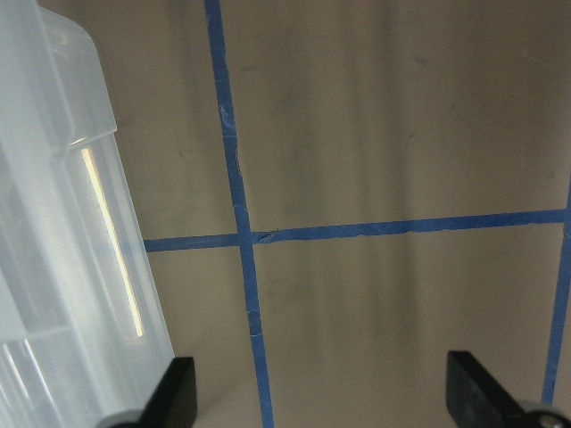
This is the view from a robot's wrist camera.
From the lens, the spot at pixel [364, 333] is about 33 cm away.
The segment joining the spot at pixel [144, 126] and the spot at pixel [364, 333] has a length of 23 cm.
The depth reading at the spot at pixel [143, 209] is 31 cm.
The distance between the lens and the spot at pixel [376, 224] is 30 cm.
